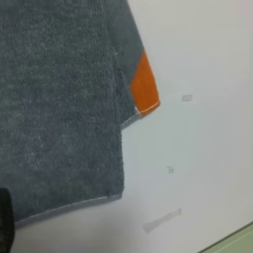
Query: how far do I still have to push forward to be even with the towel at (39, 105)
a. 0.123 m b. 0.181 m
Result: a
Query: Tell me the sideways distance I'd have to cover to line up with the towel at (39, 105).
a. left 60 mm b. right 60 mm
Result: a
